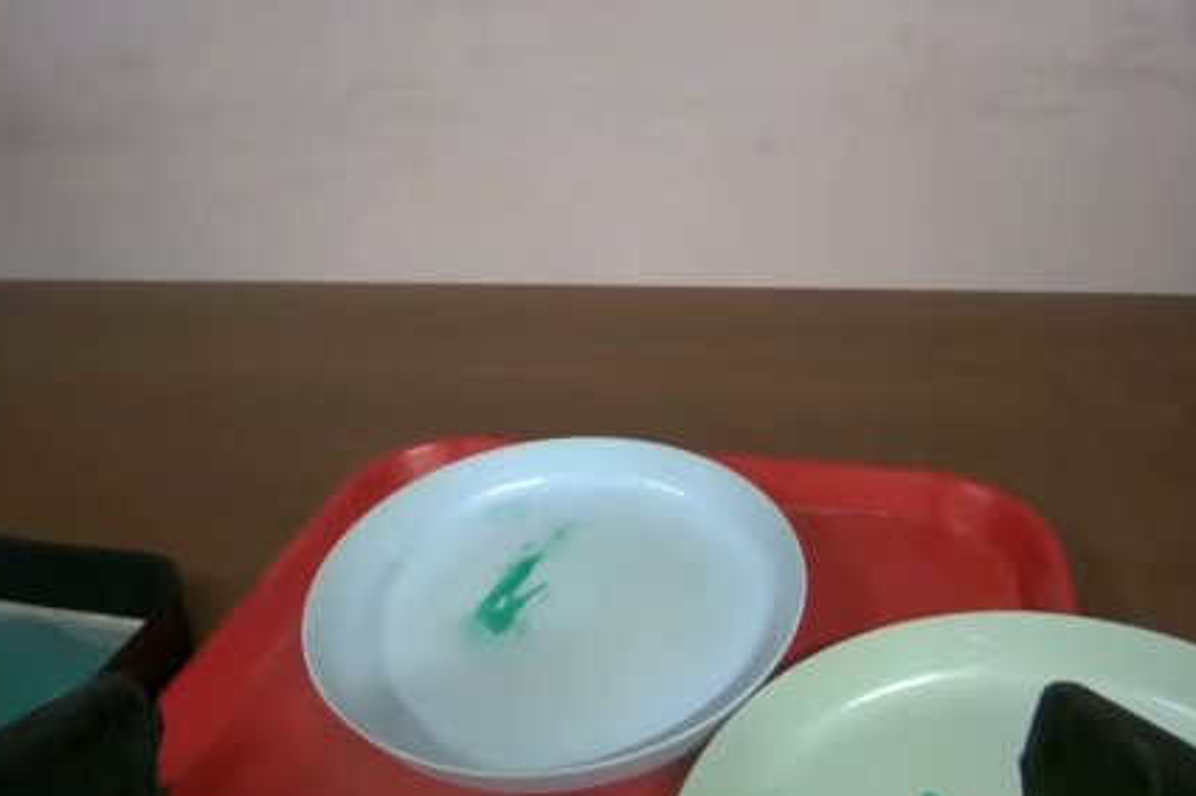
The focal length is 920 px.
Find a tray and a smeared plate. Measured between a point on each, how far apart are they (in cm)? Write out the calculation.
Tray: at (927, 547), depth ≈ 37.1 cm
Smeared plate: at (552, 603), depth ≈ 36.0 cm
Difference across the image ≈ 15.3 cm
Depth difference = 37.1 - 36.0 = 1.1 cm
Total distance = √(difference across the image² + depth difference²) = √(15.3² + 1.1²) = 15.3 cm
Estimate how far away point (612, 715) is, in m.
0.309
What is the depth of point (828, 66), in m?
0.549
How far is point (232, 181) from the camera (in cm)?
69.3
